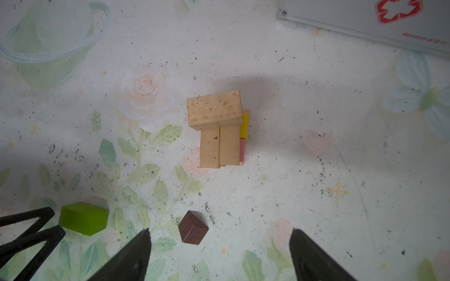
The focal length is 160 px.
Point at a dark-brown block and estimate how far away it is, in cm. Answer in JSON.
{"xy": [193, 227], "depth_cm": 21.9}
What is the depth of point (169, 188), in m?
0.250
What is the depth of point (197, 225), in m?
0.222
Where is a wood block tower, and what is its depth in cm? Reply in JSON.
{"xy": [219, 131], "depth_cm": 19.5}
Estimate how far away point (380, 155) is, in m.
0.202
